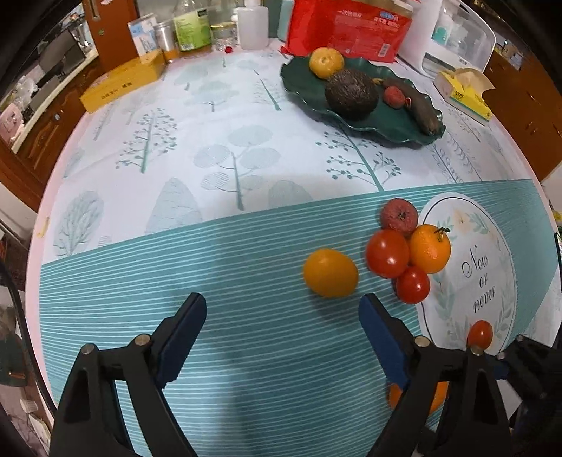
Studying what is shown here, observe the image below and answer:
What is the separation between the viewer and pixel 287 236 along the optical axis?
16.1cm

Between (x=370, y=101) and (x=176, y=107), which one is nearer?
(x=370, y=101)

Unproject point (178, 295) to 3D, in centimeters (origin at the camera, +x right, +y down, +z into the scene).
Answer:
(-7.4, 4.1, 14.2)

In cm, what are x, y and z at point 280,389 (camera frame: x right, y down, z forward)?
(0.1, 10.1, 11.9)

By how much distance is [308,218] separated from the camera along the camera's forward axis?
16.7cm

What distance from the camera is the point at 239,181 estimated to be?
0.589 feet

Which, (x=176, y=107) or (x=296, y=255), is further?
(x=176, y=107)

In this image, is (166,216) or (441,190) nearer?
(166,216)

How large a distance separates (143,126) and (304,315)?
0.290 meters

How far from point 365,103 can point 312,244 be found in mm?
157

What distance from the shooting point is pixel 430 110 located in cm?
19.2

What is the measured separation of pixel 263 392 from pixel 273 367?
0.065 feet

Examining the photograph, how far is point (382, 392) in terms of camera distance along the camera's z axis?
116 millimetres

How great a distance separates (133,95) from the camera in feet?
0.850

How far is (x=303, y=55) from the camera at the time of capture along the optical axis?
29.3 cm

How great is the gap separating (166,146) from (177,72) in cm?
23.8

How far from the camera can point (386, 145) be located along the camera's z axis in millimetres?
206

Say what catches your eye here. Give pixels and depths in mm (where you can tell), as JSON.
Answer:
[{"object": "tissue box", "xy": [463, 91]}, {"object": "dark green plate", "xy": [386, 119], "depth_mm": 219}, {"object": "yellow box", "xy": [123, 84]}, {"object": "red package", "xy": [347, 25]}, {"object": "white appliance", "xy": [456, 38]}, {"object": "yellow-orange fruit", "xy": [330, 277], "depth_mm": 124}]
